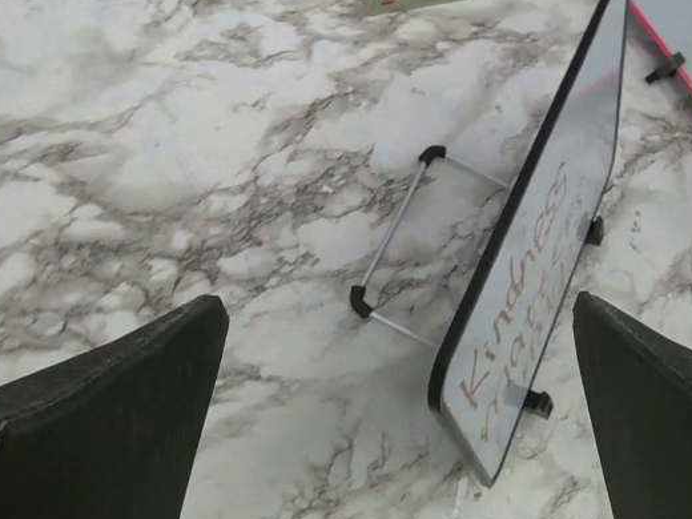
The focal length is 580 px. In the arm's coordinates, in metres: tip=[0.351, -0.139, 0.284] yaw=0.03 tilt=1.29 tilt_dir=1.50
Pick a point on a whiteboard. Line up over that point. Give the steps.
Whiteboard: at (489, 357)
Where the gripper would land: (276, 411)
Gap right in the image ~ 0.087 m
Gap up in the image ~ 0.015 m
Image right, in the arm's axes = (cos(yaw), sin(yaw)) = (cos(0.03), sin(0.03)) = (1.000, 0.030)
Image up, in the arm's axes = (-sin(yaw), cos(yaw)) = (-0.030, 1.000)
Move = gap right * image right + gap up * image up = 0.087 * (1.000, 0.030) + 0.015 * (-0.030, 1.000) = (0.087, 0.018) m
New position = tip + move = (0.351, -0.139) + (0.087, 0.018) = (0.438, -0.121) m
Length of the move = sqrt(0.087**2 + 0.018**2) = 0.089 m
Lined up already (within 0.02 m)? 0.089 >= 0.02, so no
